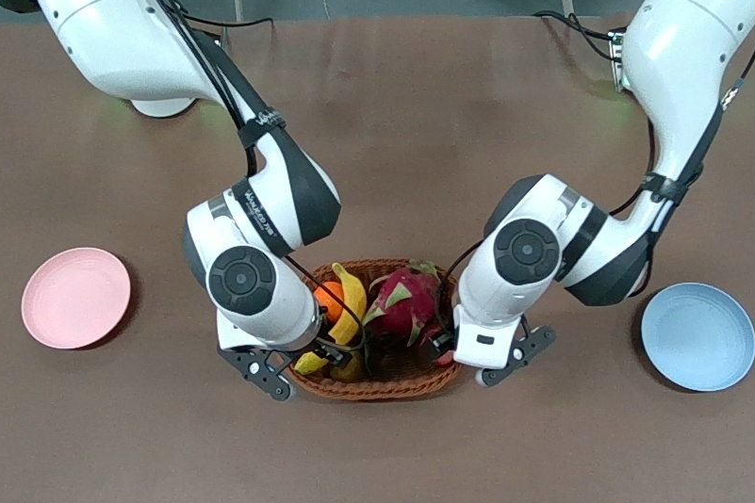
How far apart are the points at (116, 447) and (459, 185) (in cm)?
78.5
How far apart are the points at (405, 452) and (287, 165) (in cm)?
56.3
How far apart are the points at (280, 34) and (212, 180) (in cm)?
38.5
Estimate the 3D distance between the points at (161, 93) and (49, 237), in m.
0.698
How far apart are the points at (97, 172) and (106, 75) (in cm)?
70.3
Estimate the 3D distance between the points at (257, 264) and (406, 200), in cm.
63.4
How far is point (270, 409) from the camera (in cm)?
107.8
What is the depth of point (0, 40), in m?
1.369
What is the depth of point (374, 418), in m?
1.067
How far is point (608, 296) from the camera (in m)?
0.690
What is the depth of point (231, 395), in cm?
108.5
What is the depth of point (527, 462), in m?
1.038
